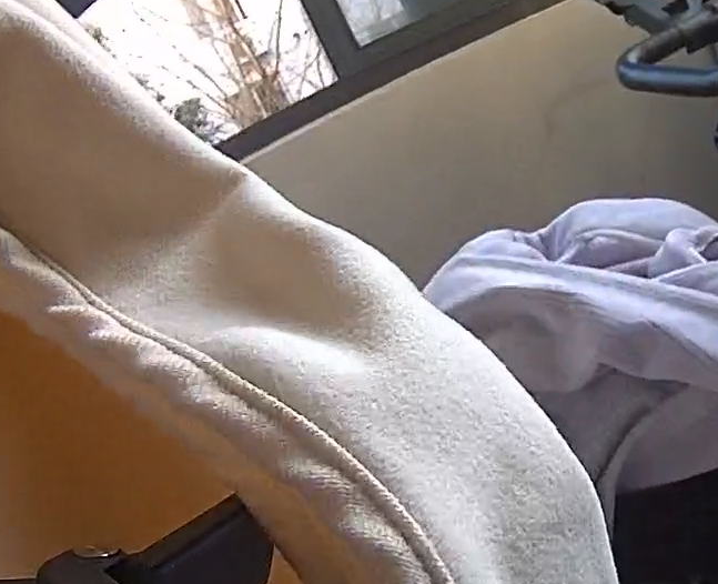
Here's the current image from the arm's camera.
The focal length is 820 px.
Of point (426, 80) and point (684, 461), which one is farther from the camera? point (426, 80)
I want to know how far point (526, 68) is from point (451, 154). 0.20 m
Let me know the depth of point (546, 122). 1.35 m
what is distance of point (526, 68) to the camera 1.34 m
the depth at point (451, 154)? 1.33 m
